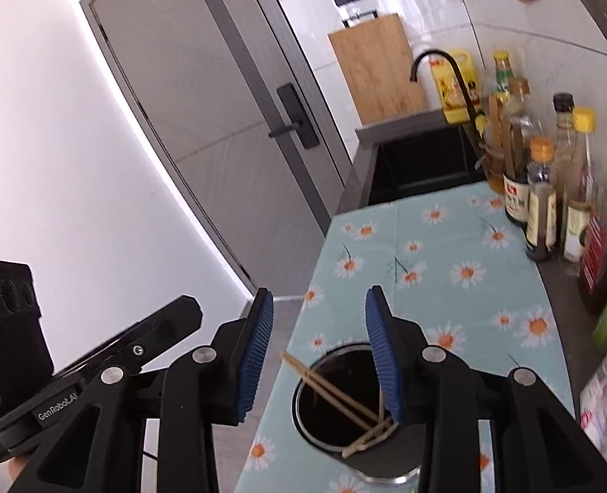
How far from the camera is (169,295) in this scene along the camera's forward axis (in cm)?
152.4

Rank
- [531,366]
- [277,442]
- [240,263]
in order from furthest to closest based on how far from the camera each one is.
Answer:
1. [240,263]
2. [277,442]
3. [531,366]

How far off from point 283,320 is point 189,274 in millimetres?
627

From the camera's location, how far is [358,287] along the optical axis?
0.557 m

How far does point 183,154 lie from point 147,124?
0.257 m

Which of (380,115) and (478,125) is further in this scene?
(380,115)

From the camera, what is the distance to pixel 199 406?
0.065 metres

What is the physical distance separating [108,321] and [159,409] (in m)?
1.433

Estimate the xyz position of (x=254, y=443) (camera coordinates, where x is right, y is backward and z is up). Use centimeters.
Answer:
(-7.4, -39.1, -29.1)

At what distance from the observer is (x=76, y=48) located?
100.3 centimetres

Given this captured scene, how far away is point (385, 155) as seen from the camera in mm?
1036

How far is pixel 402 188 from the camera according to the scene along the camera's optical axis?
43.15 inches

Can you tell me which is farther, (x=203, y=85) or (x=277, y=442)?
(x=203, y=85)

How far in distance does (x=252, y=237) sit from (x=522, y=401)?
5.488 feet

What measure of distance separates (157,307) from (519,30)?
1.729m

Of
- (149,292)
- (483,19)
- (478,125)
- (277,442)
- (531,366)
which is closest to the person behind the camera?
(531,366)

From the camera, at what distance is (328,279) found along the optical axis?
0.608 m

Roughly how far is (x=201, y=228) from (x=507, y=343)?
1665mm

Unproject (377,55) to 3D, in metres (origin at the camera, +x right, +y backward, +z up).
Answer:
(0.242, -0.883, 0.633)

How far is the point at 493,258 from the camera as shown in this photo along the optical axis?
17.77 inches

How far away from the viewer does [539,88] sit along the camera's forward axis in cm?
41.1

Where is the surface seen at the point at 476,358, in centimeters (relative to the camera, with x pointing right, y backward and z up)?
(22.4, -34.8, -15.2)

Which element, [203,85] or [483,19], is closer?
[483,19]
